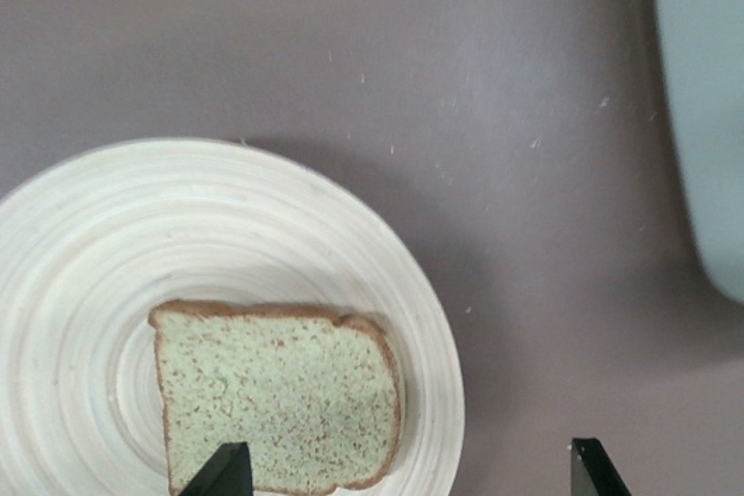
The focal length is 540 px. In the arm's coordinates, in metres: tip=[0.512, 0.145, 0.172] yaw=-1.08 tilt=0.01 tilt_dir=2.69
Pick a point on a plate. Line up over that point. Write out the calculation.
Plate: pixel (131, 226)
Spot straight below the gripper: (427, 333)
Gap right in the picture ≈ -0.163 m
Gap up in the picture ≈ 0.060 m
Picture right, in the arm's axes = (cos(yaw), sin(yaw)) = (cos(-1.08), sin(-1.08)) = (0.471, -0.882)
Picture up, in the arm's axes = (-sin(yaw), cos(yaw)) = (0.882, 0.471)
Move = gap right × picture right + gap up × picture up = -0.163 × (0.471, -0.882) + 0.060 × (0.882, 0.471) = (-0.024, 0.172) m
Goal = tip + move = (0.512, 0.145) + (-0.024, 0.172) = (0.488, 0.317) m
Distance to move = √((-0.024)² + 0.172²) = 0.174 m
Lined up before the move (within 0.02 m)? 0.174 ≥ 0.02, so no
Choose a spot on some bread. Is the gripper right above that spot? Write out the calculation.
Bread: pixel (299, 383)
Spot straight below the gripper: (427, 333)
Gap right in the picture ≈ -0.073 m
Gap up in the picture ≈ -0.031 m
Picture right, in the arm's axes = (cos(yaw), sin(yaw)) = (cos(-1.08), sin(-1.08)) = (0.471, -0.882)
Picture up, in the arm's axes = (-sin(yaw), cos(yaw)) = (0.882, 0.471)
Move = gap right × picture right + gap up × picture up = -0.073 × (0.471, -0.882) + (-0.031) × (0.882, 0.471) = (-0.062, 0.050) m
Goal = tip + move = (0.512, 0.145) + (-0.062, 0.050) = (0.450, 0.195) m
Distance to move = √((-0.062)² + 0.050²) = 0.080 m
Lined up (within 0.02 m)? 0.080 ≥ 0.02, so no
